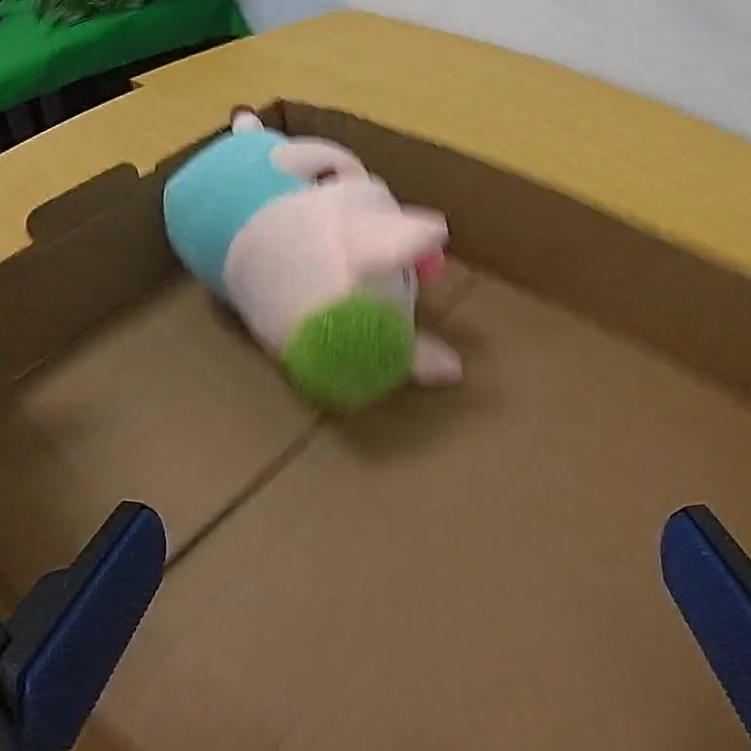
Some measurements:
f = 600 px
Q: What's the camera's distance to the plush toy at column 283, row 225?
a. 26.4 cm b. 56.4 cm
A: a. 26.4 cm
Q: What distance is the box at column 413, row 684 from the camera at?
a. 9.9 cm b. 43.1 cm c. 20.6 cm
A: c. 20.6 cm
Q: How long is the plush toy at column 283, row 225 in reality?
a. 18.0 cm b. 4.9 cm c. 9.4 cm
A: a. 18.0 cm
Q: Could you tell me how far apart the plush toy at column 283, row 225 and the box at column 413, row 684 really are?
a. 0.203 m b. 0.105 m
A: a. 0.203 m
